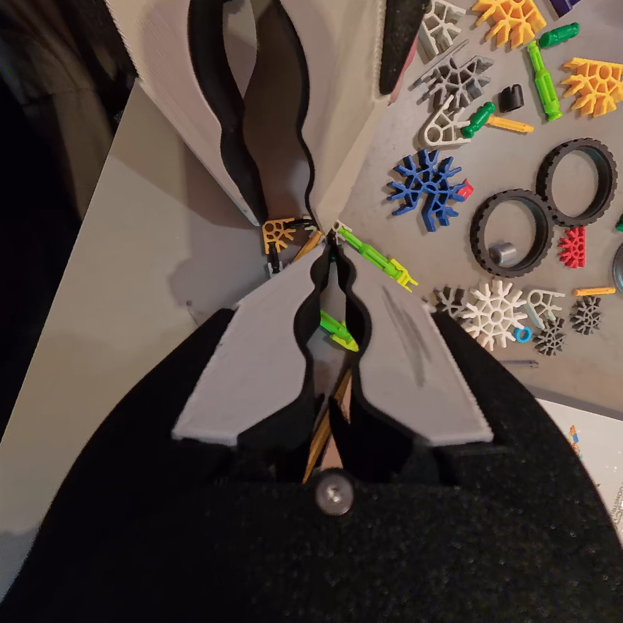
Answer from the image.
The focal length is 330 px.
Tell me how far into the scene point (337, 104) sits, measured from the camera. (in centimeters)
8.3 cm from the camera.

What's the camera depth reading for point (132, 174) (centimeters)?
Roughly 13.7 cm.

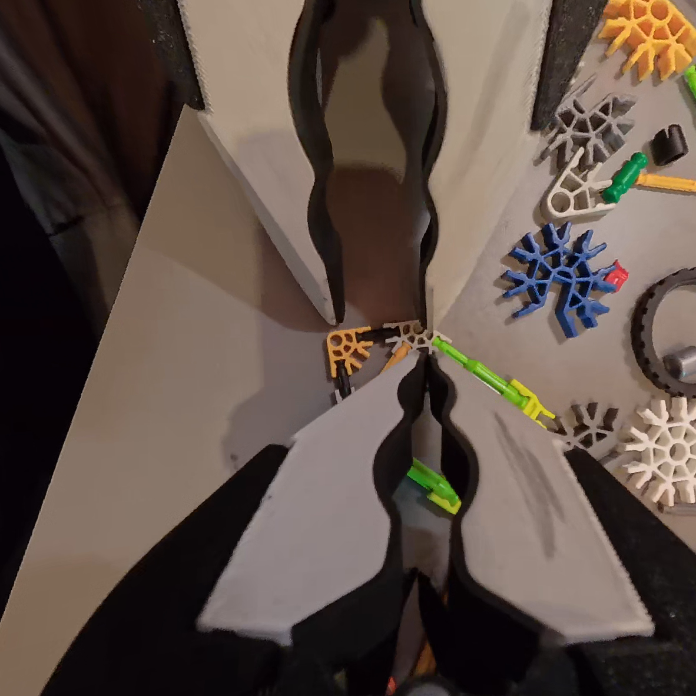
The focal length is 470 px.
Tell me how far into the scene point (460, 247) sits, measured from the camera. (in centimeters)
12.2 cm from the camera.

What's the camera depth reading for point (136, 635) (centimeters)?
Roughly 6.4 cm.

